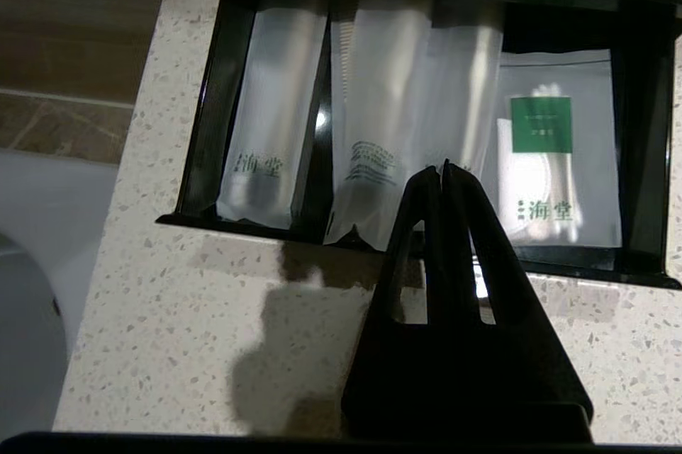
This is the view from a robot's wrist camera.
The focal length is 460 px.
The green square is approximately 2.8 centimeters in width.
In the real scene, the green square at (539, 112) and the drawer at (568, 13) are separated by 4.5 centimeters, point to point.
